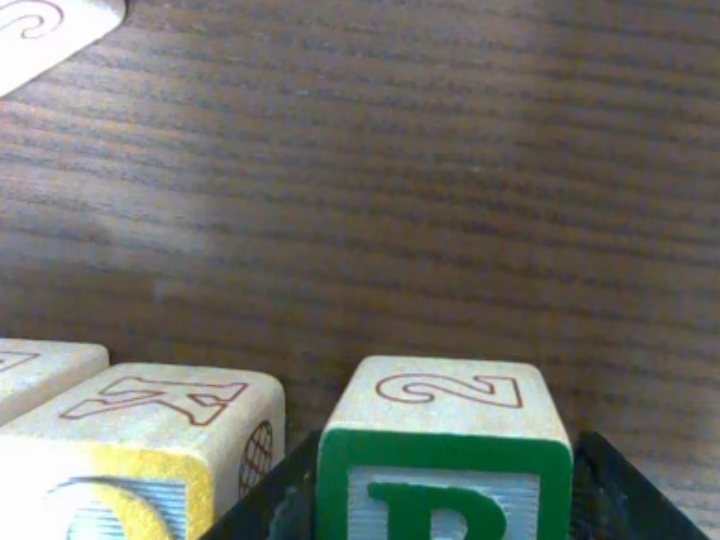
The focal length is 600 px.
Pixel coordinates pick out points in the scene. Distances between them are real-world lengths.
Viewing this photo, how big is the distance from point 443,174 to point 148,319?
5.5 cm

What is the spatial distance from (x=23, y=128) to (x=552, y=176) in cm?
8.6

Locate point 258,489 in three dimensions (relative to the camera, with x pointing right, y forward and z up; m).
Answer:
(-0.013, 0.080, -0.028)

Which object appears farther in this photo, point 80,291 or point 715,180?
point 80,291

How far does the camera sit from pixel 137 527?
3.10 inches

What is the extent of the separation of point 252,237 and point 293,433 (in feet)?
0.112

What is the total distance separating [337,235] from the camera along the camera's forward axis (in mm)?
99

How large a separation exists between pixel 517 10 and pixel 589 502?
72 mm

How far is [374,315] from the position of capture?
0.100 meters

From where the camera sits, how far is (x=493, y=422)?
74mm

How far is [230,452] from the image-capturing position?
82mm

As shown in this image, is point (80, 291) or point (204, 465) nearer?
point (204, 465)

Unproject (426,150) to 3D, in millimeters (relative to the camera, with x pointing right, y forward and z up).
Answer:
(11, 95, 19)

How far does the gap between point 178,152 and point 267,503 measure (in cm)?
5.7

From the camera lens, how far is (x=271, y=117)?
9.8 cm

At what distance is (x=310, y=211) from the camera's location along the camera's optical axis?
10.0cm

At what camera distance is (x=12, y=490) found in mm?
80

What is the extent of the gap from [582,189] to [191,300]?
0.219ft

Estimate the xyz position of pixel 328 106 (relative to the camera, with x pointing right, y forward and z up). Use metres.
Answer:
(-0.005, 0.097, 0.026)

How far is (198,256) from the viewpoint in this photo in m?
0.104
